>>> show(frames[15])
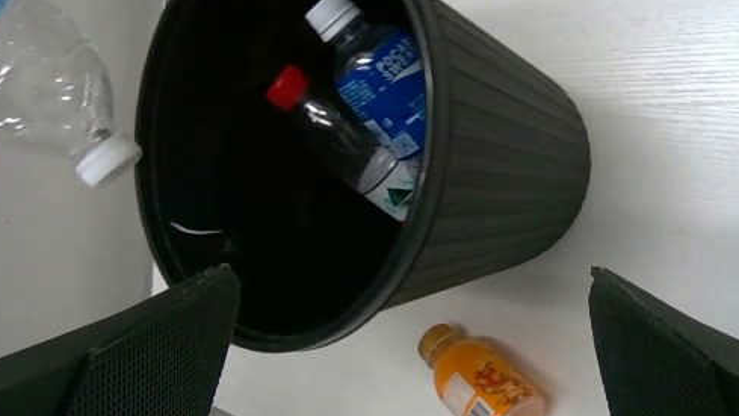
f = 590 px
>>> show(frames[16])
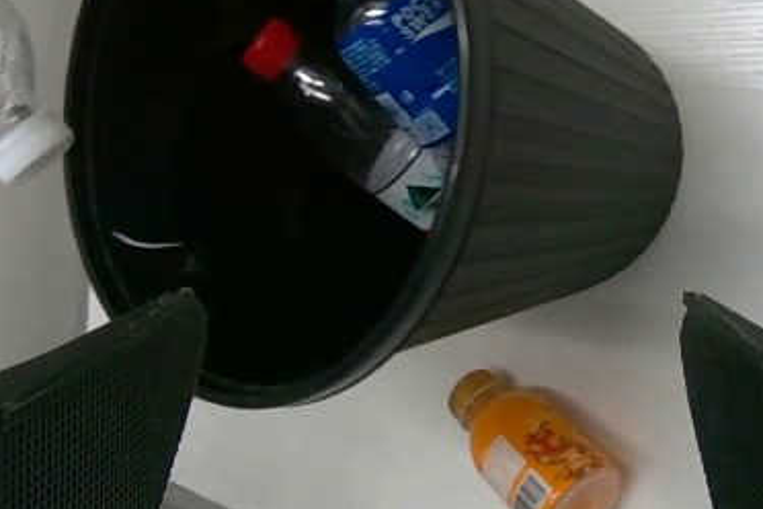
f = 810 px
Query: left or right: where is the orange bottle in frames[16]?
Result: right
